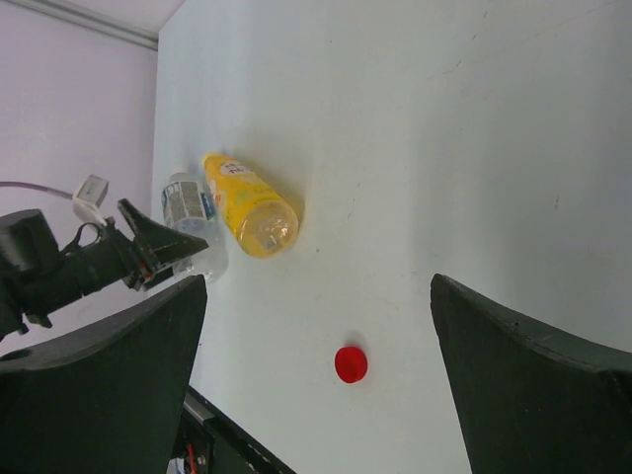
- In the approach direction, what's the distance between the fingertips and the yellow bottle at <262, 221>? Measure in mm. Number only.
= 182
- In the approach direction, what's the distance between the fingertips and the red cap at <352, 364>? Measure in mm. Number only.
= 51
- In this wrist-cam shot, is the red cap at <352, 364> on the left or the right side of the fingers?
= right
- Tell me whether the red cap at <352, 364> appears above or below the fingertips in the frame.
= below
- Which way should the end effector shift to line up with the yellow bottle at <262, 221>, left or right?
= left
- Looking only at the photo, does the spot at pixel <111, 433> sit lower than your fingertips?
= yes
